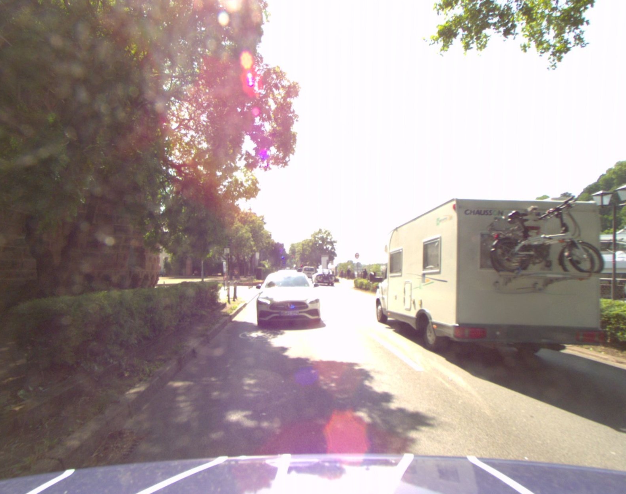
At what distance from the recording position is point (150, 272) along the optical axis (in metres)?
17.5

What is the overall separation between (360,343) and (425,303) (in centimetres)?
193

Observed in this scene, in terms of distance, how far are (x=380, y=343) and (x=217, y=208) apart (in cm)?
502

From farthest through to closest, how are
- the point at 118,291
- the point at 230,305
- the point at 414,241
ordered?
1. the point at 118,291
2. the point at 230,305
3. the point at 414,241

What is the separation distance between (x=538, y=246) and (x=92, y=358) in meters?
5.51

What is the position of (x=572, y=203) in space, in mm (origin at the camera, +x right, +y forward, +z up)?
(3360, 5069, 547)

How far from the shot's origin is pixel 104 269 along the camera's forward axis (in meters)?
15.1

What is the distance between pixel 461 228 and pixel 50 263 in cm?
1113

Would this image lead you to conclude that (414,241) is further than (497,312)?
Yes

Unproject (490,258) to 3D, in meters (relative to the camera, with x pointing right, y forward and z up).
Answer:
(2.24, 4.81, -0.16)

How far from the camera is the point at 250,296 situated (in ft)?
67.2

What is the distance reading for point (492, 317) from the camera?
472 cm

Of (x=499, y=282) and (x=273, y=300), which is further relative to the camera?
(x=273, y=300)

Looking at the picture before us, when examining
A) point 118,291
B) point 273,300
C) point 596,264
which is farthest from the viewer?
point 118,291

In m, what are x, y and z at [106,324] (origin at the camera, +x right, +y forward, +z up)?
(-2.69, 4.41, -1.01)

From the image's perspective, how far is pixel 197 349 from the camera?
6766mm

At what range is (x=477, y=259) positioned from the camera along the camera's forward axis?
4994 millimetres

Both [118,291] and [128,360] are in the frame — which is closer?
[128,360]

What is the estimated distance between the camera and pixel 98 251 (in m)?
14.9

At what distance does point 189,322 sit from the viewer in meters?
8.79

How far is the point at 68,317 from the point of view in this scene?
3.92 m

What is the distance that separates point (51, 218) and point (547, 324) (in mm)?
6743

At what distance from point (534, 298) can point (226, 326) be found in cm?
761
